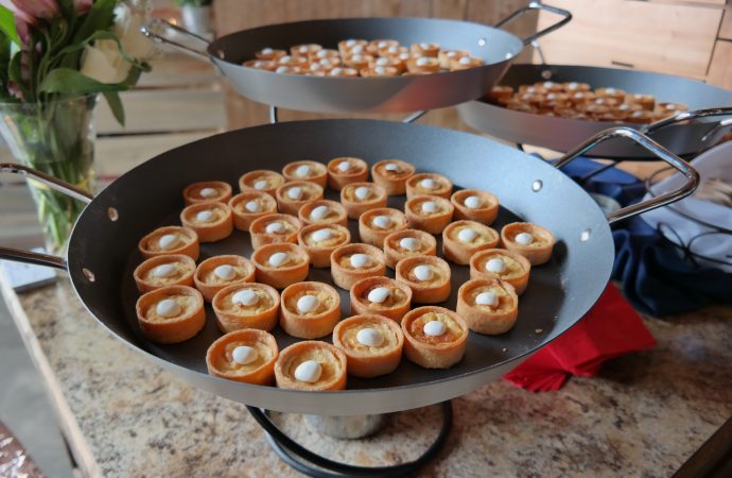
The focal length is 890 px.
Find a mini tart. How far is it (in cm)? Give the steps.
Position in the image: (315, 354)
Edges: (275, 365), (346, 366)
Apparent span = √((346 - 275)² + (366 - 365)²) = 71 px
True span ≈ 4.9 cm
Depth = focal length × true span / apparent span = 890 × 4.9 / 71 = 61.4 cm
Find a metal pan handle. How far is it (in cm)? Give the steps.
Position in the image: (650, 149)
Edges: (579, 144), (693, 191)
Apparent span = √((693 - 579)² + (191 - 144)²) = 123 px
True span ≈ 8.7 cm
Depth = focal length × true span / apparent span = 890 × 8.7 / 123 = 63.0 cm
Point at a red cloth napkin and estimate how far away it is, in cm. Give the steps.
Position in the image: (586, 345)
Edges: (517, 386), (638, 314)
Apparent span = √((638 - 517)² + (386 - 314)²) = 141 px
True span ≈ 11.8 cm
Depth = focal length × true span / apparent span = 890 × 11.8 / 141 = 74.5 cm
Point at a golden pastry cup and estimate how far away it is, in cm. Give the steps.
Position in the image: (249, 339)
Edges: (206, 354), (276, 358)
Apparent span = √((276 - 206)² + (358 - 354)²) = 70 px
True span ≈ 4.9 cm
Depth = focal length × true span / apparent span = 890 × 4.9 / 70 = 62.3 cm
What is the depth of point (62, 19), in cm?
76.8
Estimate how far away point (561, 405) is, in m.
0.731
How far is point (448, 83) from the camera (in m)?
0.804
